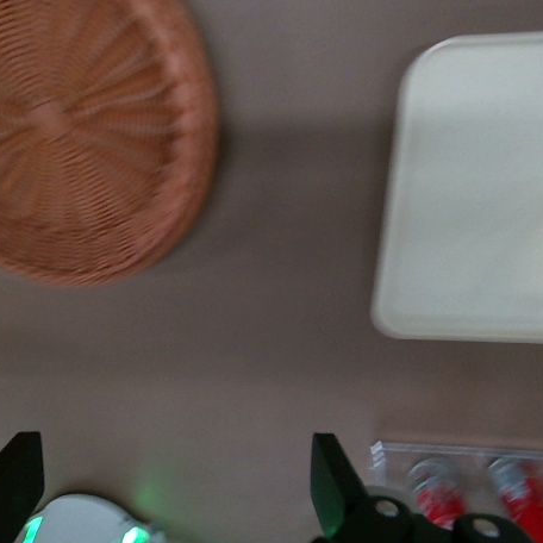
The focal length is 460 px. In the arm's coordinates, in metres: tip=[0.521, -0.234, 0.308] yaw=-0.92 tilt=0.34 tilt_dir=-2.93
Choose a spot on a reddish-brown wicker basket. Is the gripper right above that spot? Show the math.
Reddish-brown wicker basket: at (49, 125)
Going straight down, the gripper lands at: (248, 201)
Error right in the picture ≈ -0.179 m
Error up in the picture ≈ 0.067 m
Picture right, in the arm's axes = (cos(yaw), sin(yaw)) = (cos(-0.92), sin(-0.92)) = (0.606, -0.796)
Picture up, in the arm's axes = (-sin(yaw), cos(yaw)) = (0.796, 0.606)
Move = error right * picture right + error up * picture up = -0.179 * (0.606, -0.796) + 0.067 * (0.796, 0.606) = (-0.055, 0.183) m
Target = tip + move = (0.521, -0.234) + (-0.055, 0.183) = (0.466, -0.051) m
Length of the move = sqrt((-0.055)^2 + 0.183^2) = 0.191 m
Lined up (within 0.02 m)? 0.191 >= 0.02, so no
